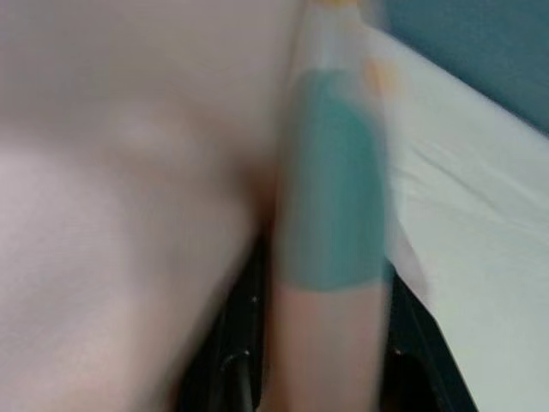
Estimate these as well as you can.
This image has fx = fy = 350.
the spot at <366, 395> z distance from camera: 0.063 metres
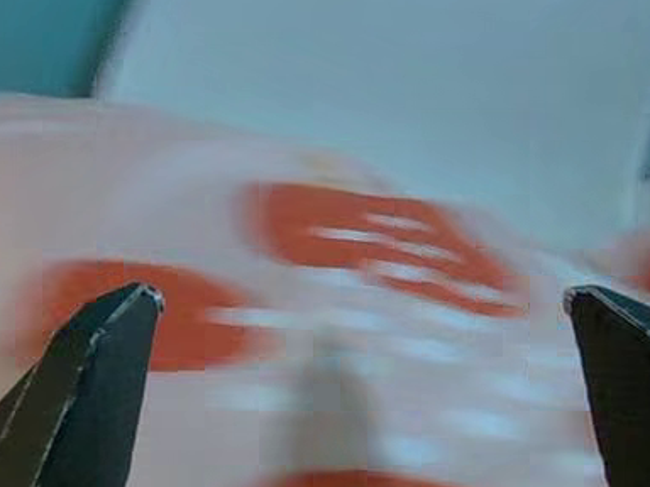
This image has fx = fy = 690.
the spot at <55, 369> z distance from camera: 0.083 metres
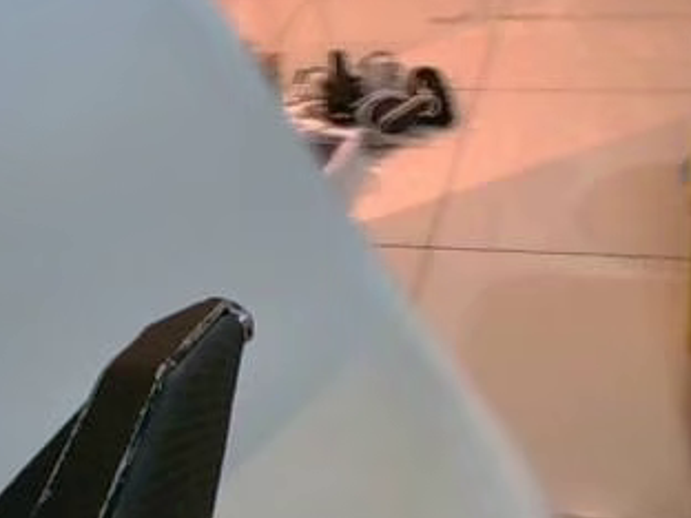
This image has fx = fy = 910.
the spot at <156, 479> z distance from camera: 0.083 metres
